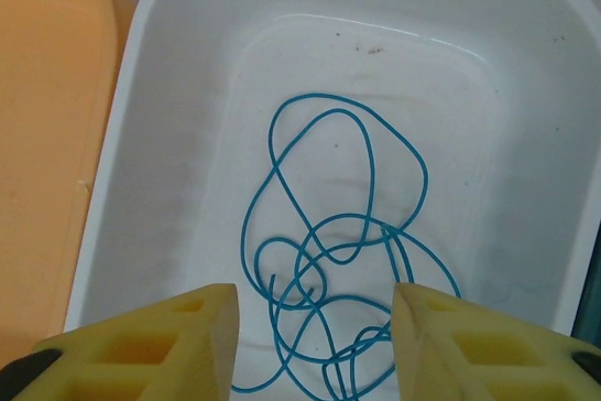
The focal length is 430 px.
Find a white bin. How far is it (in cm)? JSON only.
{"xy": [576, 52], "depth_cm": 14.1}
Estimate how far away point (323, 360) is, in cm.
20.5
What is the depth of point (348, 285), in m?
0.203
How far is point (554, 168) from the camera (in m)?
0.154
